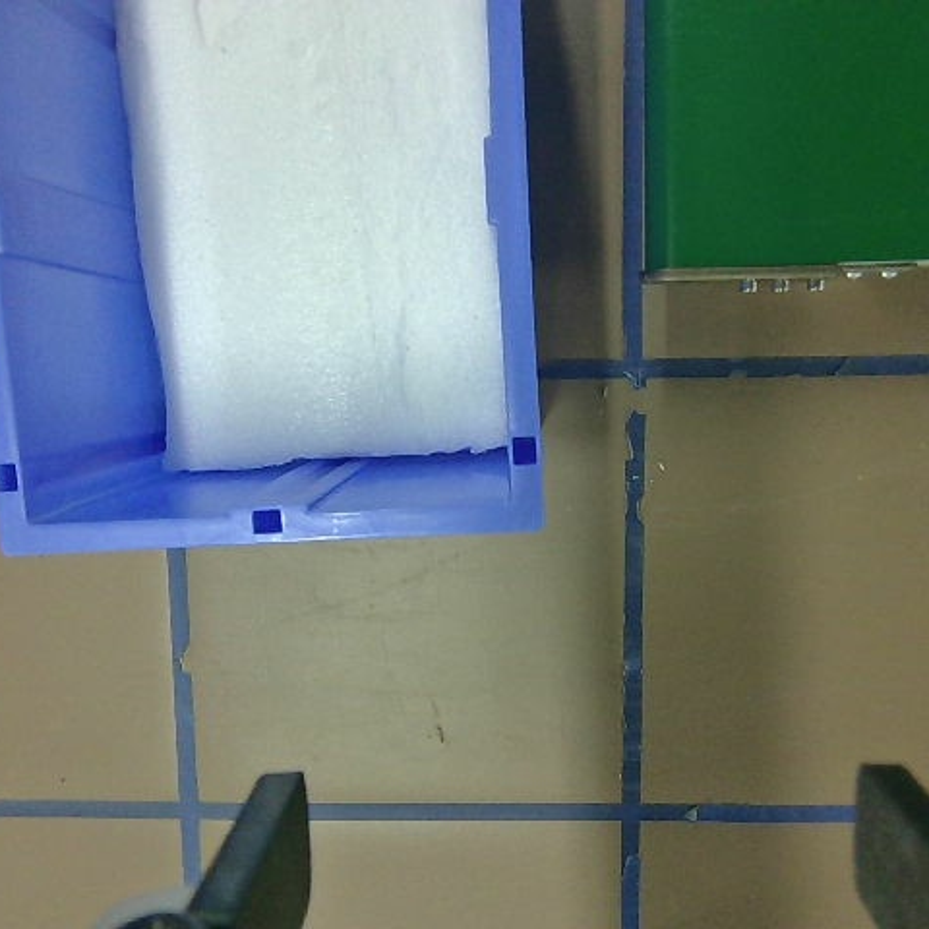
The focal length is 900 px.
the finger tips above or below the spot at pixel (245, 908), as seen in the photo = above
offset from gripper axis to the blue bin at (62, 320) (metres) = left: 0.189 / up: 0.093
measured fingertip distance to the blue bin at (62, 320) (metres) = 0.295
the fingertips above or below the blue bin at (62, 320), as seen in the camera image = below
